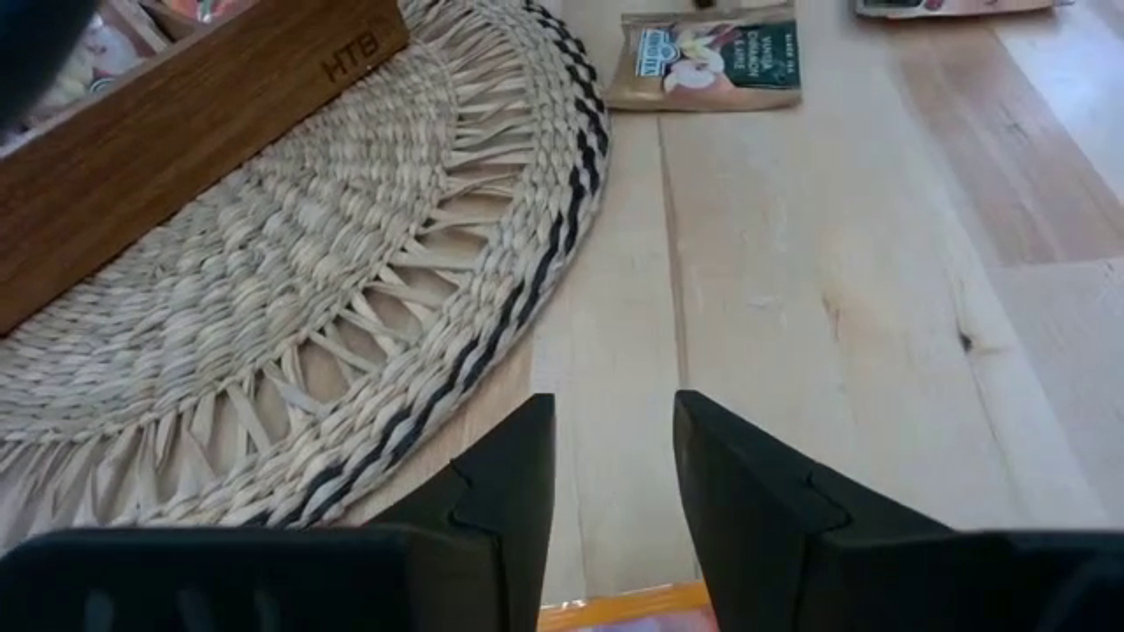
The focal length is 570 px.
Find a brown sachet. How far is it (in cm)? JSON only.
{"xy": [708, 60], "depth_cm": 24.1}
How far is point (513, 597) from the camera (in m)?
0.067
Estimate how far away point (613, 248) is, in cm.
19.4
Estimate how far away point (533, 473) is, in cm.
7.8
